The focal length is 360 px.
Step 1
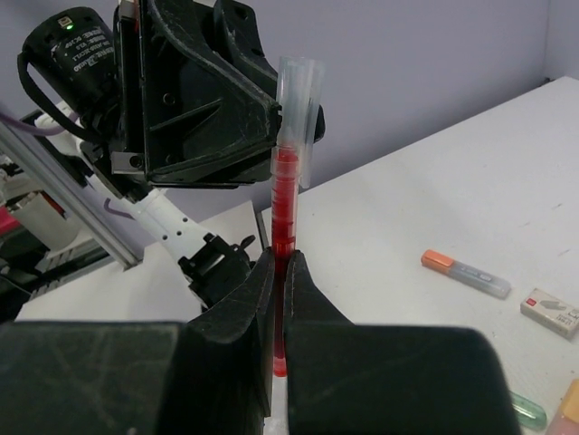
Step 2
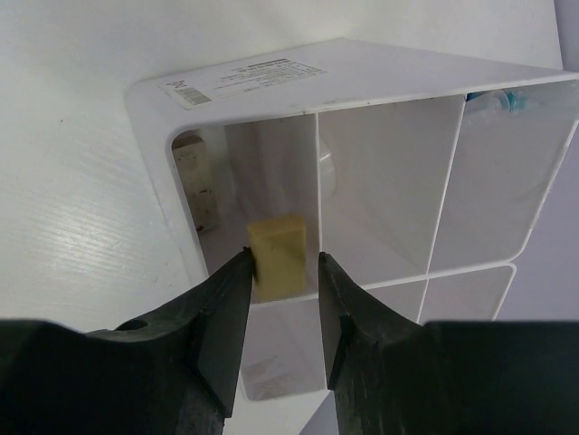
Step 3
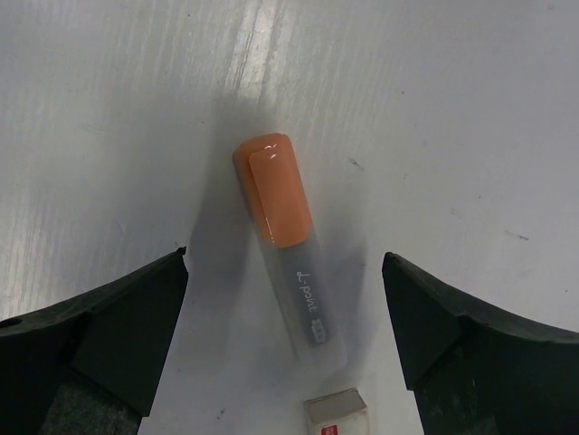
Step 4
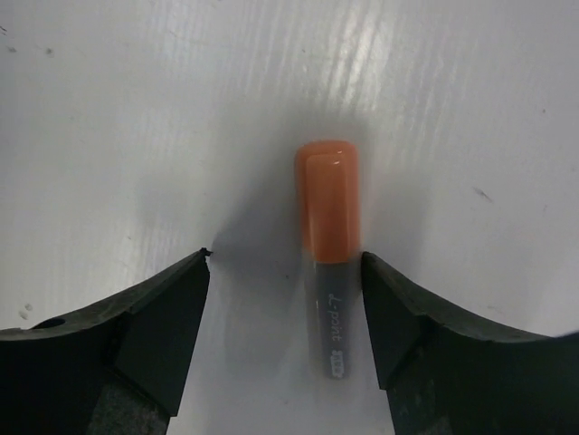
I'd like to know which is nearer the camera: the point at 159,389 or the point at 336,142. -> The point at 159,389.
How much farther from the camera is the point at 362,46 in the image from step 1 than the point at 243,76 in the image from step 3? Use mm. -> 523 mm.
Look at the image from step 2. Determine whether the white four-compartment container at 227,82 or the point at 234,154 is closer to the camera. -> The white four-compartment container at 227,82.
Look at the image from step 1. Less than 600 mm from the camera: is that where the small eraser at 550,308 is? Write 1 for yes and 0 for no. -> 1
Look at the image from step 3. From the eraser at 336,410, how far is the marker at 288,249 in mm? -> Approximately 94 mm.
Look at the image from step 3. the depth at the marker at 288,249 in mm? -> Approximately 150 mm.
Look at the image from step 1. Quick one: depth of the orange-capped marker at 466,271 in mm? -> Approximately 471 mm.
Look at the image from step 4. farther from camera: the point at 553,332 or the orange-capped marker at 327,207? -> The point at 553,332.
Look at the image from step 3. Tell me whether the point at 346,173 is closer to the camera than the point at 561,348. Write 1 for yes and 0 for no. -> 0
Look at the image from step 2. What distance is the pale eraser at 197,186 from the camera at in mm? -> Approximately 194 mm.
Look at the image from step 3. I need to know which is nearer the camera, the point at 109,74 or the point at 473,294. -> The point at 109,74.
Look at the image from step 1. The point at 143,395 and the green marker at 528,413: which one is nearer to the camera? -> The point at 143,395.
